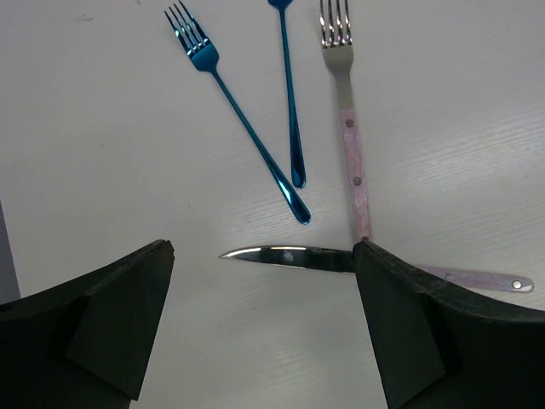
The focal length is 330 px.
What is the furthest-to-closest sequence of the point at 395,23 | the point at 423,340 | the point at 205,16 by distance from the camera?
1. the point at 205,16
2. the point at 395,23
3. the point at 423,340

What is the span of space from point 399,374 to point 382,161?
0.194m

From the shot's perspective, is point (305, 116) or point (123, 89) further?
point (123, 89)

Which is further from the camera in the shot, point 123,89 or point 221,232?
point 123,89

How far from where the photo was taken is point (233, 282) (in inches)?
10.82

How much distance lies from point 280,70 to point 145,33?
0.131m

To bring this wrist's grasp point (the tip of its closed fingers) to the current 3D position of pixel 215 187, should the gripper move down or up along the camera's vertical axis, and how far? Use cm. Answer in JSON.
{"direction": "up", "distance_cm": 3.5}

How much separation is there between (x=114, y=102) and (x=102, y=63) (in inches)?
1.58

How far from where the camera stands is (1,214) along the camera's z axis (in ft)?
1.015

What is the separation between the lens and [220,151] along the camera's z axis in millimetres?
283

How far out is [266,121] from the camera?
0.916ft

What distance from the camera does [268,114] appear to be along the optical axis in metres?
0.279

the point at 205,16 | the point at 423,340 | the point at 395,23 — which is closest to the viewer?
the point at 423,340

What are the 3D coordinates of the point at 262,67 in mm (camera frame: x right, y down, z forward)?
(-10, -120, 283)

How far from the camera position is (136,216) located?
0.953 ft

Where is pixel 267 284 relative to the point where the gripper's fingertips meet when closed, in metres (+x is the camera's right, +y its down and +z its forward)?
(0.000, 0.044, 0.121)

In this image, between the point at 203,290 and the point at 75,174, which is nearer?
the point at 203,290

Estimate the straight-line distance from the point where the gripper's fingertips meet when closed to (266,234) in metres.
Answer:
0.124

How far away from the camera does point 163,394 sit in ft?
0.910

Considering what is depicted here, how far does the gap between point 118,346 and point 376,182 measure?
8.53 inches

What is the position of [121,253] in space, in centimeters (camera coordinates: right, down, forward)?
(-13.5, 3.9, 29.0)

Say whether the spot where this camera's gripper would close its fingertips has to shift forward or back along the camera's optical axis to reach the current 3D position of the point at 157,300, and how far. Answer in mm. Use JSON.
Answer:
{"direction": "back", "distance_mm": 19}

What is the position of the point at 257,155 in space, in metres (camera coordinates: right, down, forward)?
(-0.014, -0.045, 0.279)

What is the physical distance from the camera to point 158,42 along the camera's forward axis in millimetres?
298

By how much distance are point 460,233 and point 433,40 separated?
0.155 m

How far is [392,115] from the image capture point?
0.869ft

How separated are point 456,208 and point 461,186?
0.058ft
